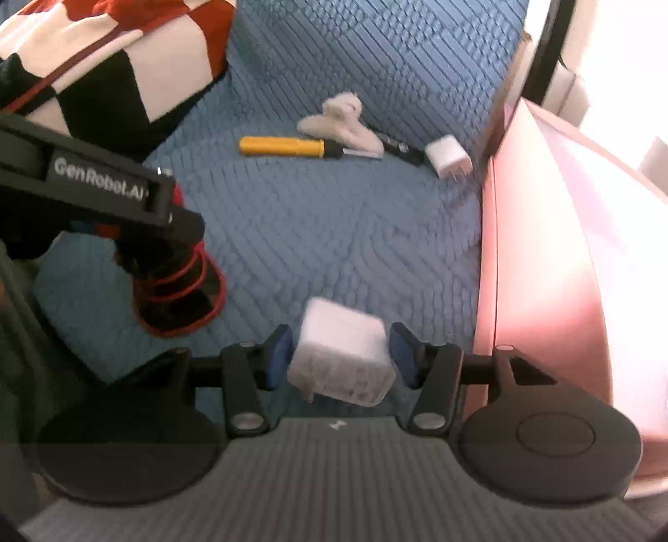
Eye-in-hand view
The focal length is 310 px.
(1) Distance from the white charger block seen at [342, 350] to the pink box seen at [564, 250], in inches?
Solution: 4.8 in
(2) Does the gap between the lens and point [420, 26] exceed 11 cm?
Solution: Yes
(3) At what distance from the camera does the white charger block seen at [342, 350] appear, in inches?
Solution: Close to 4.6 in.
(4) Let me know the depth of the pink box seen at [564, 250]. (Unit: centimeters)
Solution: The pink box seen at [564, 250] sits about 12.9 cm away.
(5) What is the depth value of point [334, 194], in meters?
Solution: 0.300 m, roughly.
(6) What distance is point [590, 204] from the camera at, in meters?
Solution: 0.309 m from the camera.
